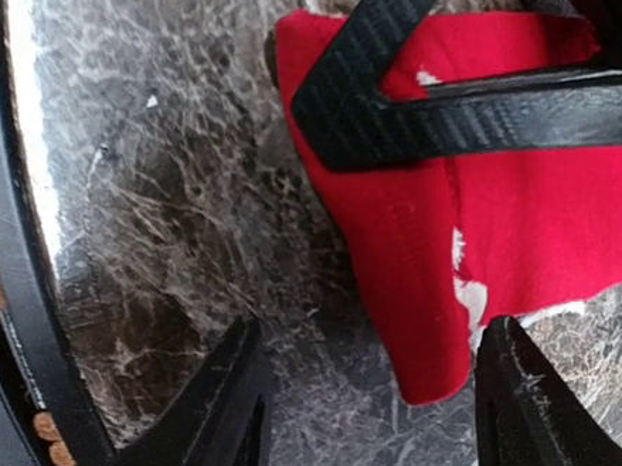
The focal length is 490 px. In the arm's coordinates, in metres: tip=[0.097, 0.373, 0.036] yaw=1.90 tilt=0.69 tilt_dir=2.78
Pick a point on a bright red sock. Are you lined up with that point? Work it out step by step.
Bright red sock: pixel (434, 282)
Going straight down, the gripper lands at: (321, 294)
Gap right in the image ≈ 0.015 m
Gap up in the image ≈ 0.007 m
Image right, in the arm's axes = (cos(yaw), sin(yaw)) = (cos(1.90), sin(1.90)) = (-0.323, 0.946)
Image up, in the arm's axes = (-sin(yaw), cos(yaw)) = (-0.946, -0.323)
Move = gap right * image right + gap up * image up = 0.015 * (-0.323, 0.946) + 0.007 * (-0.946, -0.323) = (-0.011, 0.012) m
New position = tip + move = (0.097, 0.373) + (-0.011, 0.012) = (0.086, 0.385) m
Distance to move = sqrt((-0.011)^2 + 0.012^2) = 0.016 m
Lined up (within 0.02 m)? 0.016 < 0.02, so yes
